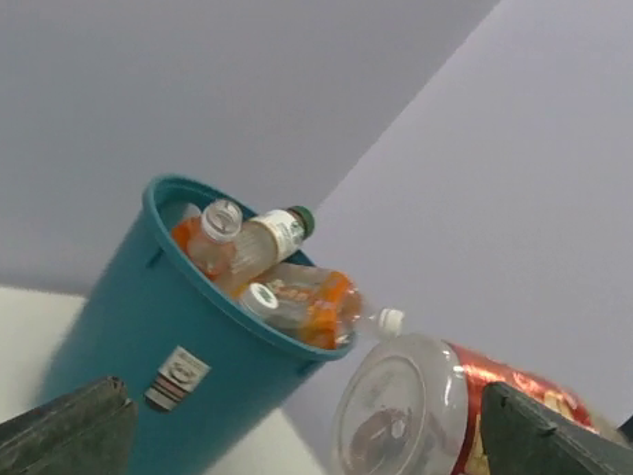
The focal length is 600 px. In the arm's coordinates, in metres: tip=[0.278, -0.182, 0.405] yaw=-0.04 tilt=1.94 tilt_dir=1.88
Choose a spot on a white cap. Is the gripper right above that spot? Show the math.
White cap: pixel (258, 298)
Going straight down, the gripper lands: below the image
Gap right in the image ≈ 0.025 m
Gap up in the image ≈ 0.329 m
Image right, in the arm's axes = (cos(yaw), sin(yaw)) = (cos(-0.04), sin(-0.04)) = (0.999, -0.040)
Image up, in the arm's axes = (-sin(yaw), cos(yaw)) = (0.040, 0.999)
Move = gap right × image right + gap up × image up = 0.025 × (0.999, -0.040) + 0.329 × (0.040, 0.999) = (0.038, 0.328) m
Target = tip + move = (0.278, -0.182) + (0.038, 0.328) = (0.316, 0.146) m
Distance to move = √(0.038² + 0.328²) = 0.330 m
Lined up (within 0.02 m)? 0.330 ≥ 0.02, so no
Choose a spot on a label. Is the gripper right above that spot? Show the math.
Label: pixel (181, 371)
Going straight down, the gripper lands: below the image
Gap right in the image ≈ 0.015 m
Gap up in the image ≈ 0.311 m
Image right, in the arm's axes = (cos(yaw), sin(yaw)) = (cos(-0.04), sin(-0.04)) = (0.999, -0.040)
Image up, in the arm's axes = (-sin(yaw), cos(yaw)) = (0.040, 0.999)
Move = gap right × image right + gap up × image up = 0.015 × (0.999, -0.040) + 0.311 × (0.040, 0.999) = (0.027, 0.310) m
Target = tip + move = (0.278, -0.182) + (0.027, 0.310) = (0.305, 0.128) m
Distance to move = √(0.027² + 0.310²) = 0.311 m
Lined up (within 0.02 m)? 0.311 ≥ 0.02, so no
